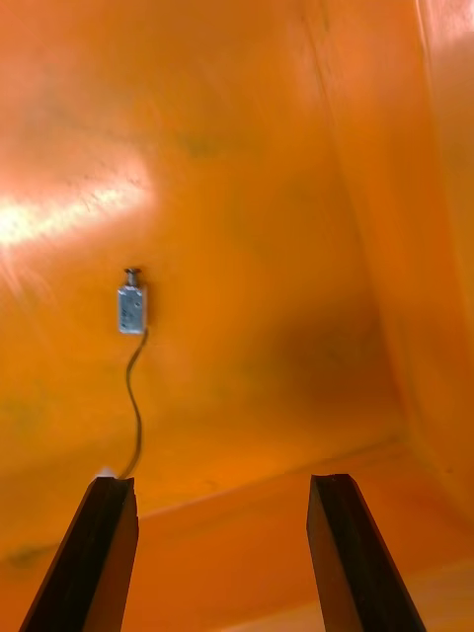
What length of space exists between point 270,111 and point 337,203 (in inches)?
1.83

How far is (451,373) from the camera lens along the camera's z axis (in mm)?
132

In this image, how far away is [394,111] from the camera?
110 millimetres

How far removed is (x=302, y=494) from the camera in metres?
0.194

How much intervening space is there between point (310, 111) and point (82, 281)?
11.9 cm

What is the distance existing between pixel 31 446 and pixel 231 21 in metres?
0.213

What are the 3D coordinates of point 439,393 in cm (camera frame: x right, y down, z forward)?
(8.1, 3.3, 14.8)

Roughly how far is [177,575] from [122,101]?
0.207 meters

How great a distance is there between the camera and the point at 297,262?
17.2cm

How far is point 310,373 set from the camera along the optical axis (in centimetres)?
19.0

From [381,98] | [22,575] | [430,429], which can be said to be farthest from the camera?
[22,575]

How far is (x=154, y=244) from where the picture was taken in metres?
0.167

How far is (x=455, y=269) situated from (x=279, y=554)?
14.1 cm

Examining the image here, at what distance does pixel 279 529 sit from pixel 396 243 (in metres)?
0.139

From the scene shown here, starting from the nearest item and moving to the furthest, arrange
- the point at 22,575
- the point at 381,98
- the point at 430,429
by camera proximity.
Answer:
the point at 381,98
the point at 430,429
the point at 22,575

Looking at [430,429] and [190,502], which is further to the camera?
[190,502]

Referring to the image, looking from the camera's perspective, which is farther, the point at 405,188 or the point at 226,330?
the point at 226,330

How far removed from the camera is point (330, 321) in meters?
0.181

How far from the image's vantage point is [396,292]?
157 millimetres

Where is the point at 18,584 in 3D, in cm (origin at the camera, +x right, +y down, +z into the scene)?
(-11.3, 15.0, 20.7)

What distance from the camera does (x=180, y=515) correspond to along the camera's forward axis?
20.9cm

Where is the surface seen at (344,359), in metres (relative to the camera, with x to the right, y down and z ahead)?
(0.056, 0.026, 0.188)

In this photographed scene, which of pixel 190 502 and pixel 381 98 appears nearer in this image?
pixel 381 98
